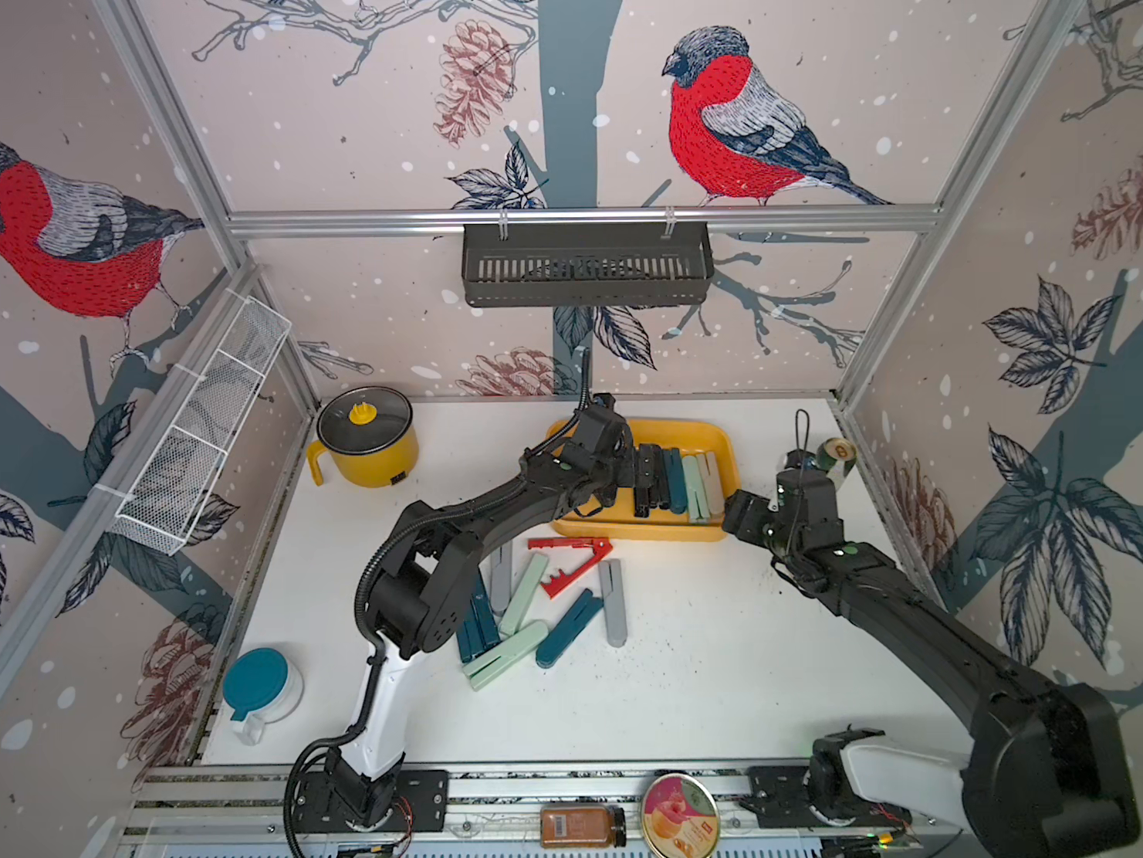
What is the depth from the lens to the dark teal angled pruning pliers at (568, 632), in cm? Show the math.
Real size ≈ 13.7 cm
Edge pixels: (540, 666), (595, 598)
Size in pixels = √((595 - 540)² + (666 - 598)²) = 87 px
Focal length ≈ 560 px
Depth = focal length · real size / size in pixels = 560 · 13.7 / 87 = 88.2 cm
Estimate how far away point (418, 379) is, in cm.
124.4
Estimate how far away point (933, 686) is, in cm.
50.0
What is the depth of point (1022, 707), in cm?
42.3
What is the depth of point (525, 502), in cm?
65.6
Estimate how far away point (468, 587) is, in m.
0.55
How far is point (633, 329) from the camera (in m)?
1.16
